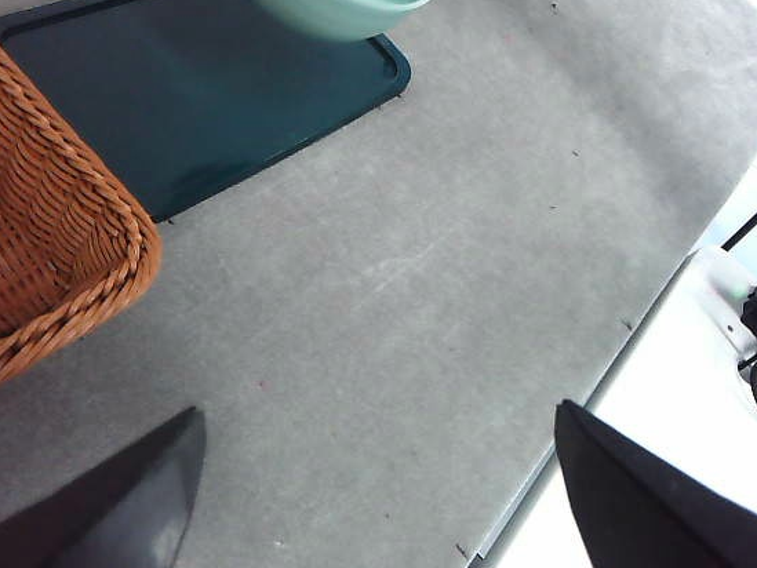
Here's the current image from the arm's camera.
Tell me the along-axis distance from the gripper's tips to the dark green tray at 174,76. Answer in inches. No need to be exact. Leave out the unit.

13

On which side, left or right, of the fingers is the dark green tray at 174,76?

left

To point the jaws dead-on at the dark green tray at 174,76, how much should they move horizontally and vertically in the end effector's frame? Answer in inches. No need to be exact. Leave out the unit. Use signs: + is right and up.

(-5, 2)

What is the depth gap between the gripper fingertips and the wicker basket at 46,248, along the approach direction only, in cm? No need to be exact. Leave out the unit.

20

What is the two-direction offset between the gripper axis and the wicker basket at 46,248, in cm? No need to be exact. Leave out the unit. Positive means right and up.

(-17, -3)

